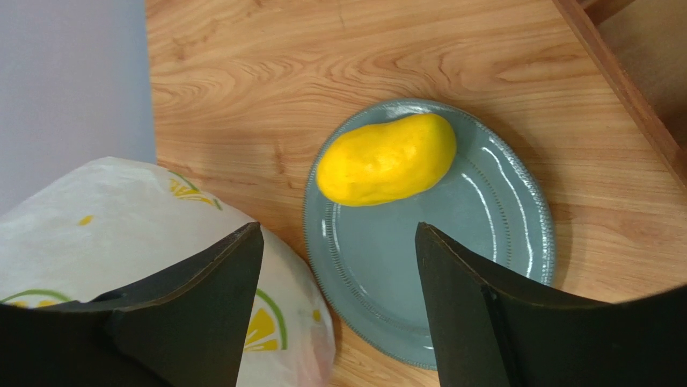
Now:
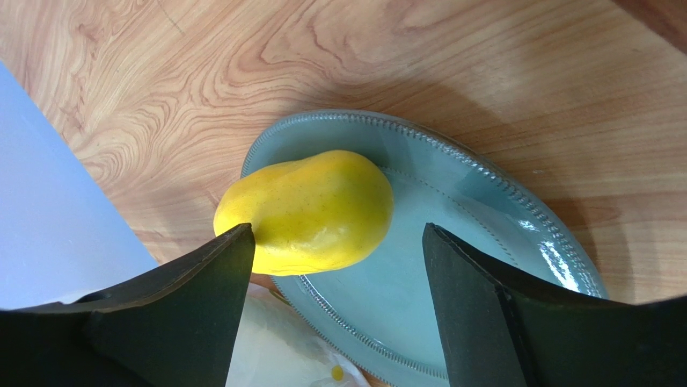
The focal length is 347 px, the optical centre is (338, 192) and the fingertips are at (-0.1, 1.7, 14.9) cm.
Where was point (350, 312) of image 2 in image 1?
[351, 259]
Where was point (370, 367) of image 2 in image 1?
[346, 315]
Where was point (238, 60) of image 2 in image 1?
[376, 58]
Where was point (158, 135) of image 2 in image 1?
[263, 86]
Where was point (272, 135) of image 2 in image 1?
[384, 107]
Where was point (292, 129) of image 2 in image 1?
[402, 106]
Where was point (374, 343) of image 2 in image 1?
[360, 292]
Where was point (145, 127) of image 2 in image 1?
[255, 76]
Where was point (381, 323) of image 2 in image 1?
[374, 274]
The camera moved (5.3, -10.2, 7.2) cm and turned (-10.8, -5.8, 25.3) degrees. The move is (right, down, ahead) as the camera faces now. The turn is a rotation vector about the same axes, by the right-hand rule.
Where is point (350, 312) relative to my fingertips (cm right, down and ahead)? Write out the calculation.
Match in image 1: (351, 259)
Lens distortion: small
Corrected for the turn = (351, 259) rotated by (10.8, 5.8, -25.3) degrees = (398, 176)
Disparity in y = 176 - 312 = -136 px
Pixels from centre = 176 - 192 = -16 px
Depth = (focal length · move down - pixels from centre · move ahead) / disparity = (347 · (-10.2) - (-16) · 7.2) / (-136) = (-3539.4 - (-115.2)) / (-136) = -3424.2 / (-136) = 25.2 cm
Right of the camera = (x - centre x) · depth / focal length = (350 - 338) · 25.2 / 347 = 0.9 cm
Down from the camera = (y - centre y) · depth / focal length = (312 - 192) · 25.2 / 347 = 8.7 cm
Offset = (right, down, depth) - fingertips = (0.9, 8.7, 25.2) - (-0.1, 1.7, 14.9) = (1.0, 7.0, 10.3) cm
Would the fingertips close on that exact spot? no
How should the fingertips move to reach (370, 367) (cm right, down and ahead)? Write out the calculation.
Match in image 1: (346, 315)
Lens distortion: small
Corrected for the turn = (346, 315) rotated by (10.8, 5.8, -25.3) degrees = (416, 226)
Disparity in y = 226 - 367 = -141 px
Pixels from centre = 226 - 192 = 34 px
Depth = (focal length · move down - pixels from centre · move ahead) / disparity = (347 · (-10.2) - 34 · 7.2) / (-141) = (-3539.4 - 244.8) / (-141) = -3784.2 / (-141) = 26.8 cm
Right of the camera = (x - centre x) · depth / focal length = (370 - 338) · 26.8 / 347 = 2.5 cm
Down from the camera = (y - centre y) · depth / focal length = (367 - 192) · 26.8 / 347 = 13.5 cm
Offset = (right, down, depth) - fingertips = (2.5, 13.5, 26.8) - (-0.1, 1.7, 14.9) = (2.6, 11.8, 11.9) cm
Would the fingertips close on that exact spot? no
